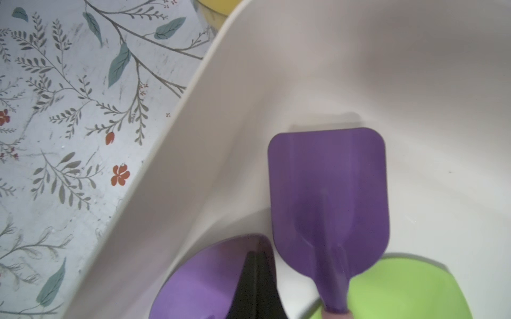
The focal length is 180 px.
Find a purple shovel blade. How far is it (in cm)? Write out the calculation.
Position in the image: (327, 166)
Edge pixels: (272, 225), (388, 218)
Span in the image = √((388 - 272)² + (225 - 218)²) = 116 px
Physical span ≈ 7.5 cm
Depth = focal length × physical span / span in the image = 180 × 7.5 / 116 = 11.6 cm
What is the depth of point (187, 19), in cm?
15.9
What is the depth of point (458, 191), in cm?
11.6
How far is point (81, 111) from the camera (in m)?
0.156
